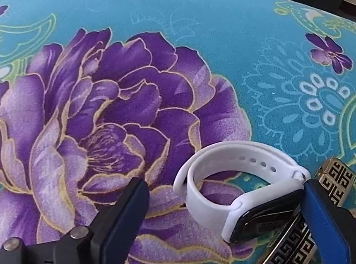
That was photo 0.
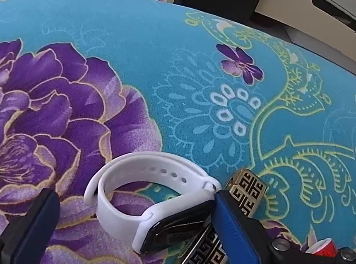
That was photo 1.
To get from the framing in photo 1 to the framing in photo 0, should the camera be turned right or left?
Left.
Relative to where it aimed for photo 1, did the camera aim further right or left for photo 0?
Left.
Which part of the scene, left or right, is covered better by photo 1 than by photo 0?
Right.
